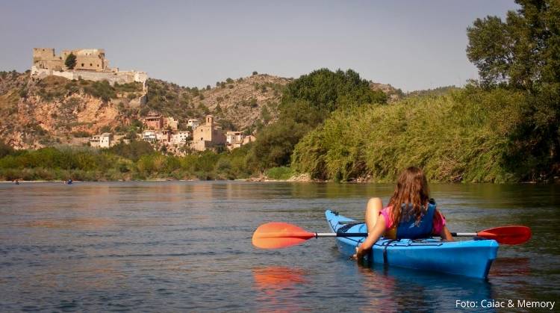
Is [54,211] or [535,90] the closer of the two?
[54,211]

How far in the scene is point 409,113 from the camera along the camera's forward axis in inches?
1911

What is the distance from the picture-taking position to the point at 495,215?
18938mm

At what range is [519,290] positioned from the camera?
9.16m

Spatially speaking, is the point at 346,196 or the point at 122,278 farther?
the point at 346,196

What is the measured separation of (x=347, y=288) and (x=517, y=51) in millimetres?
29828

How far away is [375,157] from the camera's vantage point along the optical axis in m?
47.9

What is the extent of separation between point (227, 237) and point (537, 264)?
6.20 metres

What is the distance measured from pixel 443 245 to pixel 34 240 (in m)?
8.37

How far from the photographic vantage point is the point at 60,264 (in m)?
11.7

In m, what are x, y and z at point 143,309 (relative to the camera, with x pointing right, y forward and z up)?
(-1.40, 8.40, -1.57)

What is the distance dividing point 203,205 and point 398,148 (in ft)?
69.0

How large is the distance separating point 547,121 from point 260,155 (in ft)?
126

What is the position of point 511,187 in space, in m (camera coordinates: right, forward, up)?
(9.64, 34.03, -1.30)

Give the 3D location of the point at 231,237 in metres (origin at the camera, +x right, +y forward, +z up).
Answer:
(-0.90, 15.21, -1.51)

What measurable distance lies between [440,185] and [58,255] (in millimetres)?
28874

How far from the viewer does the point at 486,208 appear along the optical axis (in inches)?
839

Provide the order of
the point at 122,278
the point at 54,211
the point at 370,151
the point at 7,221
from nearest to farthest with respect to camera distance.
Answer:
the point at 122,278 < the point at 7,221 < the point at 54,211 < the point at 370,151

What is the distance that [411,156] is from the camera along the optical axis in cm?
4412

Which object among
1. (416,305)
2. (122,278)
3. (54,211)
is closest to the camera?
(416,305)

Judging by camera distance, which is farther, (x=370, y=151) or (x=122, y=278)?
(x=370, y=151)

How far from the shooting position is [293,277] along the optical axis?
1035 centimetres

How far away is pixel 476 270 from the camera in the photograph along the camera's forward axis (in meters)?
9.42
